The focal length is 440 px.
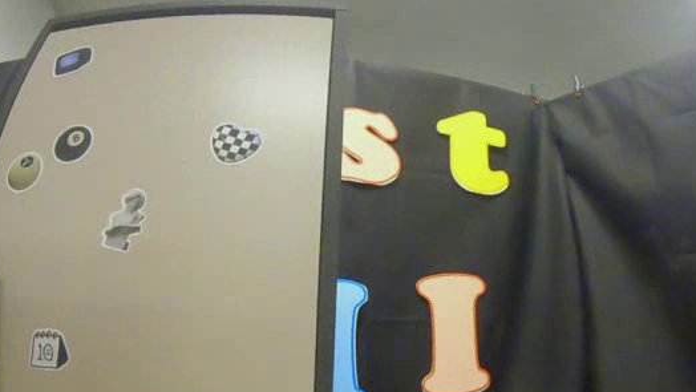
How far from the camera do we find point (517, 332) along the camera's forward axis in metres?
0.899

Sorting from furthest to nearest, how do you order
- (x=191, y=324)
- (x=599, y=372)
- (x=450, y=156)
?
(x=450, y=156)
(x=599, y=372)
(x=191, y=324)

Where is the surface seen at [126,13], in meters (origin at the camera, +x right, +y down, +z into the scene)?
(-0.255, -0.271, 0.428)

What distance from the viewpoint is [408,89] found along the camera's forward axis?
1.164 meters

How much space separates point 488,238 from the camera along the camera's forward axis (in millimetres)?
1049

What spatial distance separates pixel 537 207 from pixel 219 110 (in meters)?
0.868

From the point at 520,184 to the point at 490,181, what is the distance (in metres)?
0.086

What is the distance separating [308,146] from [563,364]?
0.763 meters

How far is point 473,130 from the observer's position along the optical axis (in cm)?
114.7

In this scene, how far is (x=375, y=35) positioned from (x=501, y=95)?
438mm

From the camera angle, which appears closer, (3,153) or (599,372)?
(3,153)

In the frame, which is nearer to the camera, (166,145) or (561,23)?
(166,145)

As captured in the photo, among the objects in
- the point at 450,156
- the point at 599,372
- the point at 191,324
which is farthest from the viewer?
the point at 450,156

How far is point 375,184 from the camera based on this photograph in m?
1.079

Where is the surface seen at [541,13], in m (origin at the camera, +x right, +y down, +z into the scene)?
(0.688, -0.804, 1.327)

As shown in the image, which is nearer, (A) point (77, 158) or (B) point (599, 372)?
(A) point (77, 158)

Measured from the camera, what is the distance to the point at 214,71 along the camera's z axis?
1.329ft

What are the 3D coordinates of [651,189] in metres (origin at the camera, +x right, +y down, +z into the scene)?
(0.628, -0.060, 0.734)

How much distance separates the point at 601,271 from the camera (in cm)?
77.3

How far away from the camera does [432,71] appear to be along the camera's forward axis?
119.9 centimetres

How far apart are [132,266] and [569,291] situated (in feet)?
2.832

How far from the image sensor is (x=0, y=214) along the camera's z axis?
0.322m

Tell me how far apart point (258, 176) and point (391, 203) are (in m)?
0.726
